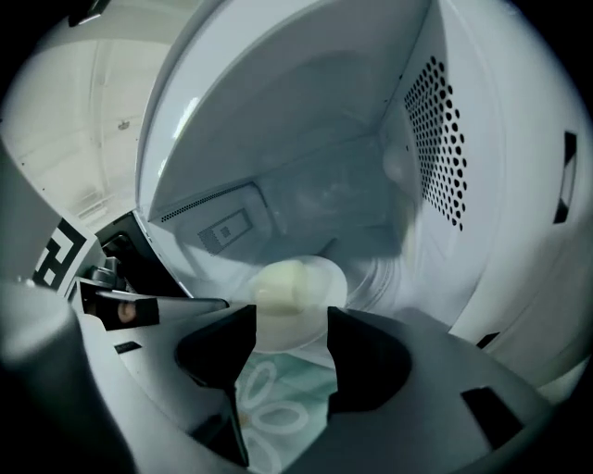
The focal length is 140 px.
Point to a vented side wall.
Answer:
(435, 139)

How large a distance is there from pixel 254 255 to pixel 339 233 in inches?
7.69

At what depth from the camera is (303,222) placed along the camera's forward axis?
0.35 meters

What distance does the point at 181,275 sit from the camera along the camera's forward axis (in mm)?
183

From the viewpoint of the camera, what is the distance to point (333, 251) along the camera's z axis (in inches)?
9.64

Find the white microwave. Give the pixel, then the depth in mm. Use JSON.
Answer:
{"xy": [306, 175], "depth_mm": 283}

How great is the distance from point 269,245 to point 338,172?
229mm

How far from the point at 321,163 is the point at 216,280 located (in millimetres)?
306

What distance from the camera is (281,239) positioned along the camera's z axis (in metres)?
0.36

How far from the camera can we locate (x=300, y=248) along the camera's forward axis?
29.2 cm

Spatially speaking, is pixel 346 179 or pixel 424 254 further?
pixel 346 179

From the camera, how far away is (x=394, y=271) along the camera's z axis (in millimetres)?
152

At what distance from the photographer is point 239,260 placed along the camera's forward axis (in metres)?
0.29

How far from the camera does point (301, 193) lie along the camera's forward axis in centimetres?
31.3

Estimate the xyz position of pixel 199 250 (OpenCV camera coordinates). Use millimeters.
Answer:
(-173, 24, 225)

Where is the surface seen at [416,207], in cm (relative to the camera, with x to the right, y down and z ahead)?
(8.1, -2.0, 7.5)

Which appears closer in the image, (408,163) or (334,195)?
(408,163)

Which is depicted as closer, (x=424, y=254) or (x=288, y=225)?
(x=424, y=254)

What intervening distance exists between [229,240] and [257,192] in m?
0.14
